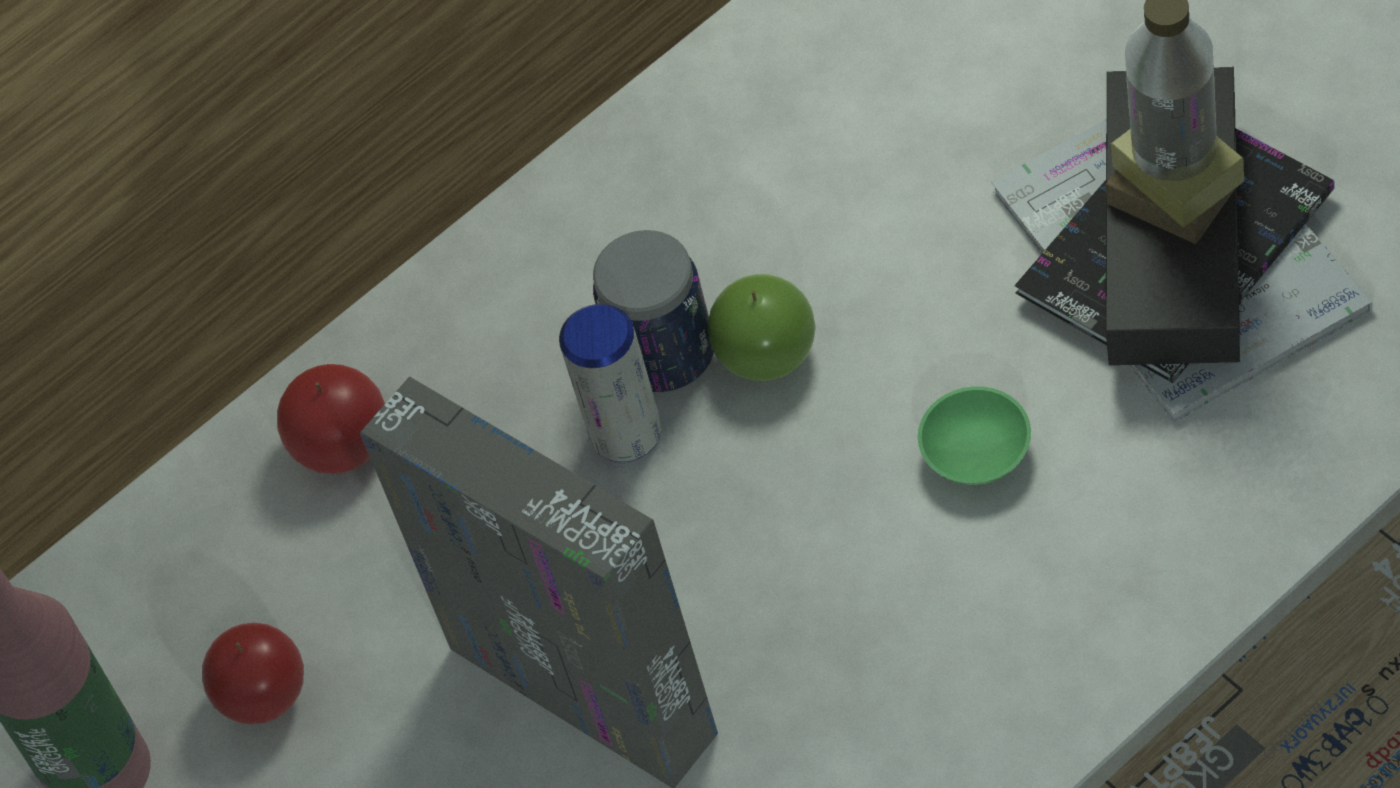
The estimated depth of the box near [544, 580] from the camera is 2.31 m.
The can near [610, 382] lies at roughly 2.54 m from the camera.
Measured point to point, the surface at [130, 766] and the box near [544, 580] are 0.38 m apart.
Of the surface at [1003, 643] and the surface at [4, 535], the camera is farther from the surface at [4, 535].
The bottle near [1171, 92] and the can near [610, 382] sit about 0.43 m from each other.
